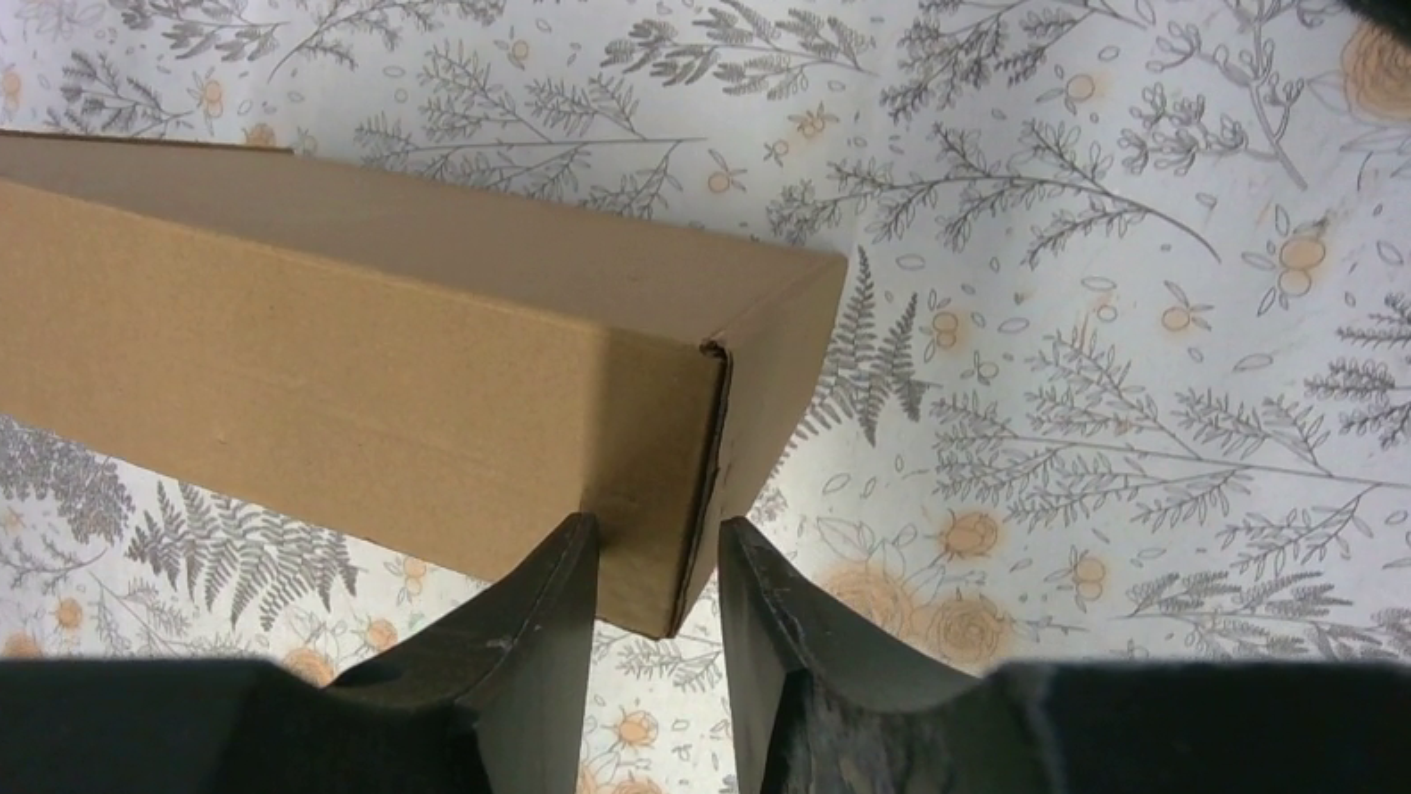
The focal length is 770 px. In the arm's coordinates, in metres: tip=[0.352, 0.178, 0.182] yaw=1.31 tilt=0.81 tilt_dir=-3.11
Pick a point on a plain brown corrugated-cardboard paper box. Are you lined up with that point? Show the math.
Plain brown corrugated-cardboard paper box: pixel (425, 361)
Spot straight below the gripper: (657, 531)
Gap right in the image ~ -0.044 m
Gap up in the image ~ 0.033 m
Image right, in the arm's axes = (cos(yaw), sin(yaw)) = (cos(1.31), sin(1.31)) = (0.258, 0.966)
Image up, in the arm's axes = (-sin(yaw), cos(yaw)) = (-0.966, 0.258)
Move = gap right * image right + gap up * image up = -0.044 * (0.258, 0.966) + 0.033 * (-0.966, 0.258) = (-0.043, -0.034) m
New position = tip + move = (0.352, 0.178) + (-0.043, -0.034) = (0.309, 0.144) m
Length of the move = sqrt((-0.043)**2 + (-0.034)**2) = 0.055 m
Lined up (within 0.02 m)? 0.055 >= 0.02, so no
